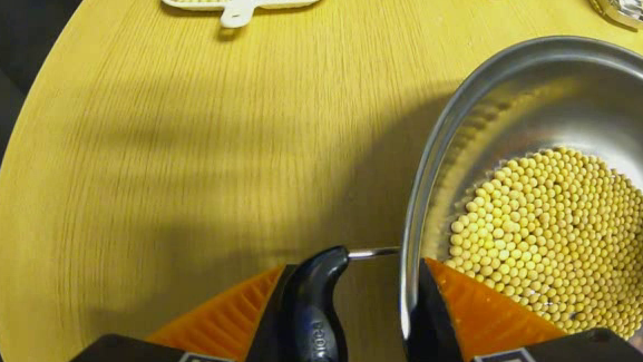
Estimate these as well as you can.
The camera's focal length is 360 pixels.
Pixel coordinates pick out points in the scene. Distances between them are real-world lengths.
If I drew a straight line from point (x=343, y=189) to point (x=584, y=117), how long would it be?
approx 0.173m
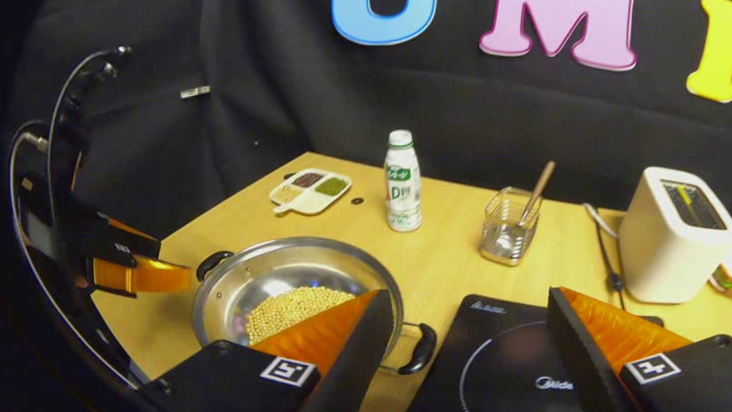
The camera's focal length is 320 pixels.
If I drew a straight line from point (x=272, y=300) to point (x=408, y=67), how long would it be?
approx 0.679m
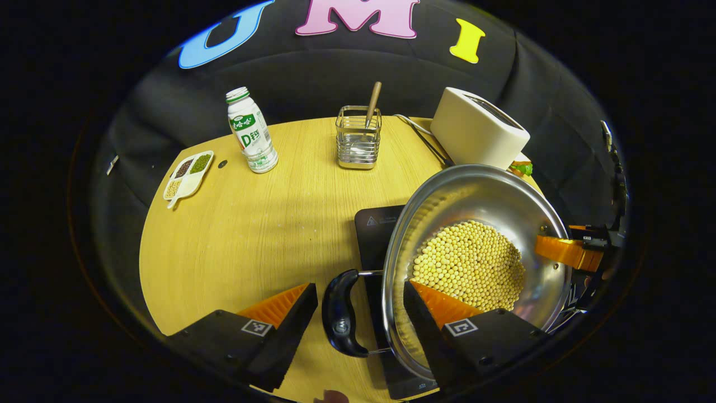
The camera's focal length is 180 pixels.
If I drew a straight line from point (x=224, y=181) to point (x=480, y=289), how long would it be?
approx 0.495m
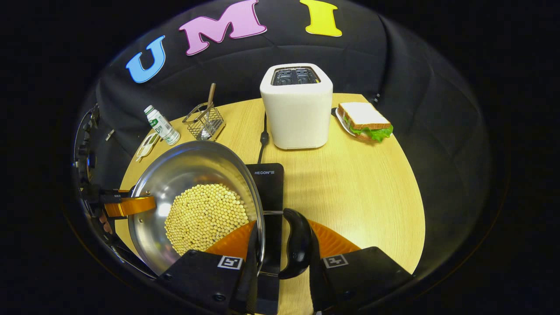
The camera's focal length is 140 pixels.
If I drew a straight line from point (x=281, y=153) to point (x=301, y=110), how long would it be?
approx 0.137m
